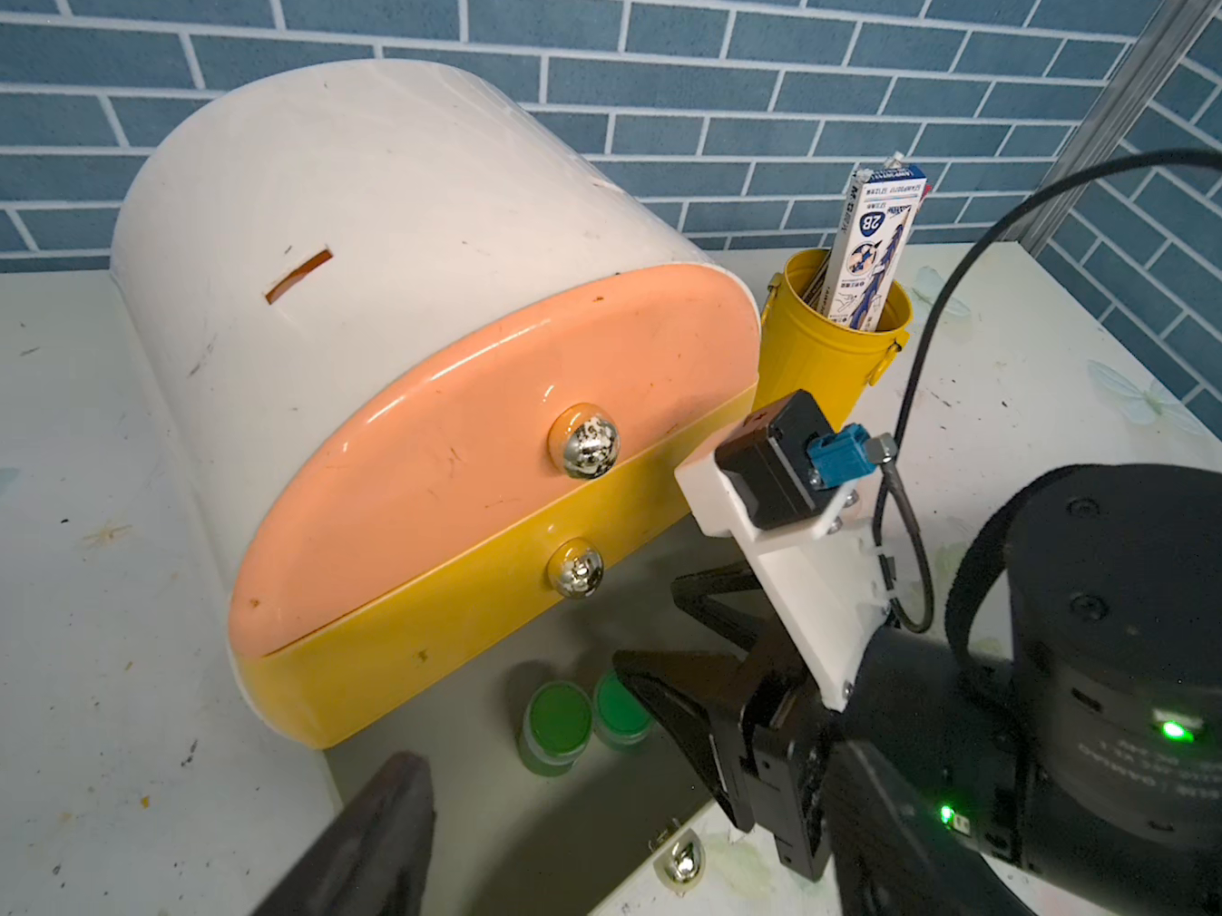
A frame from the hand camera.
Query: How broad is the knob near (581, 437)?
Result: Around 2.3 cm, I'd say.
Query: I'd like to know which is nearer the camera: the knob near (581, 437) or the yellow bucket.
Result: Closer: the knob
